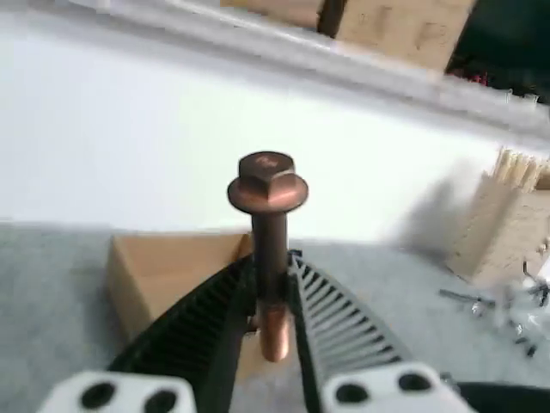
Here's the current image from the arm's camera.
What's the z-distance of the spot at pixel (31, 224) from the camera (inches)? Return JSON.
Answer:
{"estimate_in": 16.7}
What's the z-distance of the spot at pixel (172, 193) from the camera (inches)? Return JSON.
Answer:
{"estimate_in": 18.5}
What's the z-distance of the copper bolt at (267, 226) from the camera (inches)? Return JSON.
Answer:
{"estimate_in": 4.5}
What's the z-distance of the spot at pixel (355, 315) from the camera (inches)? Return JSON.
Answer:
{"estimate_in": 3.9}
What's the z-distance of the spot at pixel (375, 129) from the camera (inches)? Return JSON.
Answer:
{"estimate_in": 21.2}
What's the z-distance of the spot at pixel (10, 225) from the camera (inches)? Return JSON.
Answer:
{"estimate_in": 16.4}
